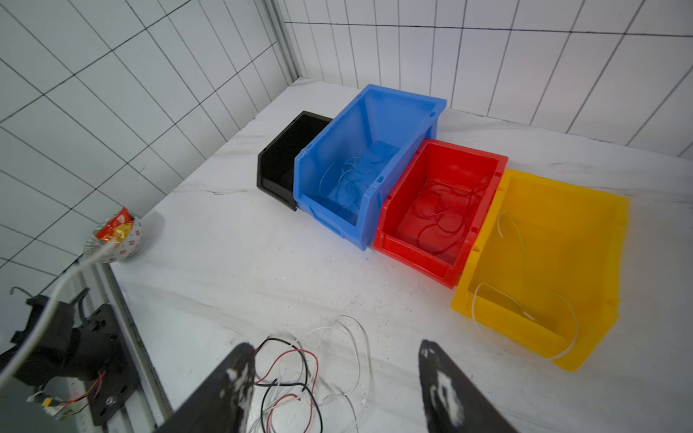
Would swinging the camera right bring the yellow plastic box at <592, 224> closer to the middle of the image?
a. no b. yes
b
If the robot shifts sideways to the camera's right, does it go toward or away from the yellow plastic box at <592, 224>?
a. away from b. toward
b
